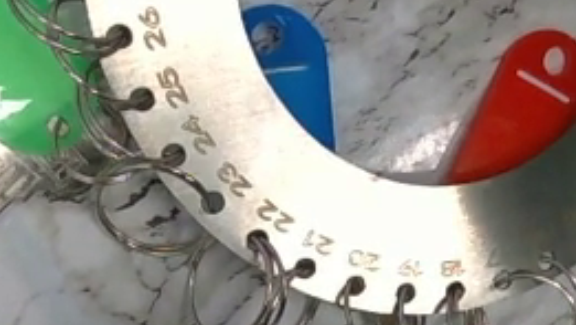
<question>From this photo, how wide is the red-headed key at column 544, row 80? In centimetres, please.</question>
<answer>1.9 centimetres</answer>
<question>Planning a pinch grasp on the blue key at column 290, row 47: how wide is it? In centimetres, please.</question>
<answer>1.2 centimetres</answer>
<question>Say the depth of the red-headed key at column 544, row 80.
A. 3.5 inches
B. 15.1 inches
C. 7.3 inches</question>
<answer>C. 7.3 inches</answer>
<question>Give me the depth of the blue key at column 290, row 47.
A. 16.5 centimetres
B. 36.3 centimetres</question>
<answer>A. 16.5 centimetres</answer>
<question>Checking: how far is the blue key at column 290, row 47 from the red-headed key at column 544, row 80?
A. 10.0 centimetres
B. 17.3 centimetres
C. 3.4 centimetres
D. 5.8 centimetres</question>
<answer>D. 5.8 centimetres</answer>
